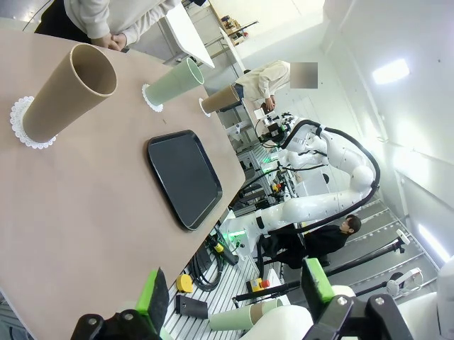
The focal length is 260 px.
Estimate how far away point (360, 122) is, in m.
4.668
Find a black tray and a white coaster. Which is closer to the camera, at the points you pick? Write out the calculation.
Black tray: pixel (181, 166), depth ≈ 73.7 cm
White coaster: pixel (19, 109), depth ≈ 30.2 cm
Comparison: 30.2 < 73.7
Closer: white coaster
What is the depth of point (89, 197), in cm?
39.5
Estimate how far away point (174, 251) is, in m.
0.553
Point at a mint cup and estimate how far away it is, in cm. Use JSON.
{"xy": [185, 77], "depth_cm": 67.8}
